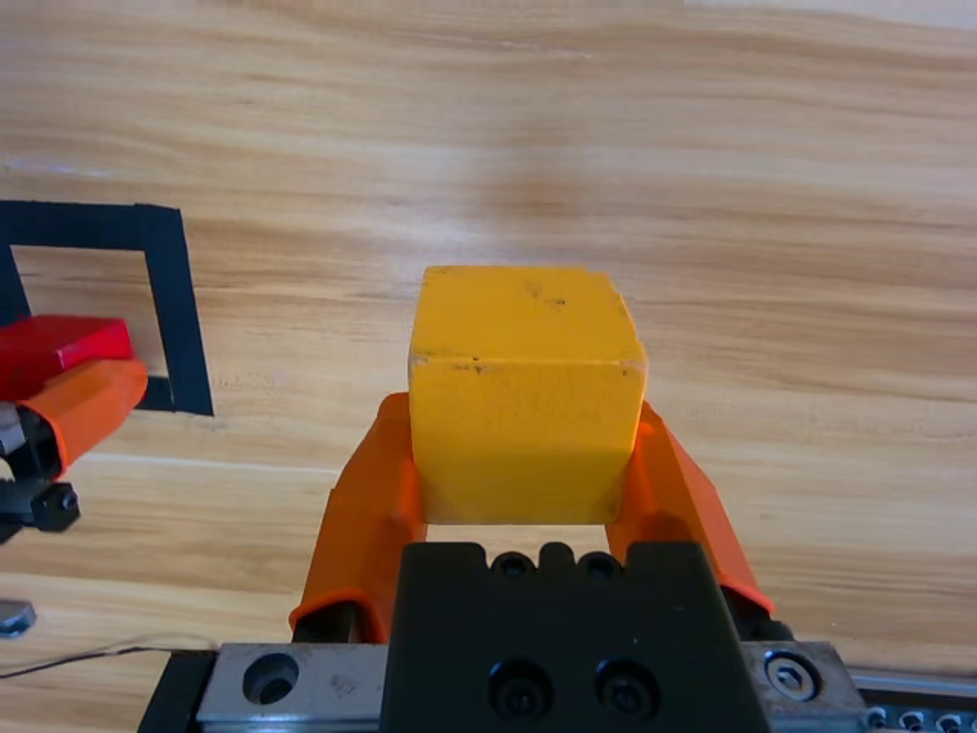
### What gripper opening do I need for the yellow cube? Roughly is fine. Don't use digits.
four centimetres

